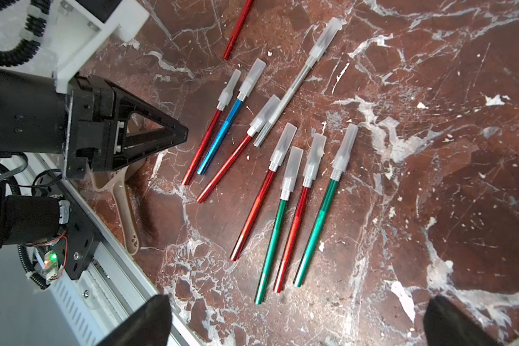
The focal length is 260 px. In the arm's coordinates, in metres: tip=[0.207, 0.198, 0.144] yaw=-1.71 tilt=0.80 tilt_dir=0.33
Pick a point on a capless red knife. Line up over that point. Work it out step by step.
Capless red knife: pixel (243, 16)
Going straight down, the gripper lands at: (366, 260)
Error right in the picture ≈ -0.132 m
Error up in the picture ≈ 0.258 m
Picture right, in the arm's axes = (cos(yaw), sin(yaw)) = (cos(-1.71), sin(-1.71)) = (-0.139, -0.990)
Picture up, in the arm's axes = (-sin(yaw), cos(yaw)) = (0.990, -0.139)
Move = error right × picture right + error up × picture up = -0.132 × (-0.139, -0.990) + 0.258 × (0.990, -0.139) = (0.274, 0.095) m
Goal = tip + move = (0.207, 0.198) + (0.274, 0.095) = (0.481, 0.293) m
Distance to move = √(0.274² + 0.095²) = 0.290 m
Lined up to begin with (within 0.02 m)? 0.290 ≥ 0.02, so no
